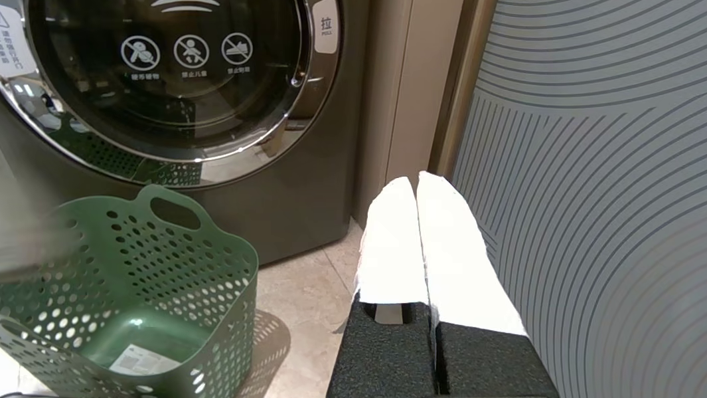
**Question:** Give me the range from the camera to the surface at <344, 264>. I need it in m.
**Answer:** About 1.152 meters

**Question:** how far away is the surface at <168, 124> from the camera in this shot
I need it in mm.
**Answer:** About 786 millimeters

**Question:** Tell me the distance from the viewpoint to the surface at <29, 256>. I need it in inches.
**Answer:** About 30.4 inches

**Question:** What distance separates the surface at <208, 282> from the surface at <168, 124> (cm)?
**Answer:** About 30.9 centimeters

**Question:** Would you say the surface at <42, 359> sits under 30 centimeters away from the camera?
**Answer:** No

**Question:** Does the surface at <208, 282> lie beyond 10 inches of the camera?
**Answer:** Yes

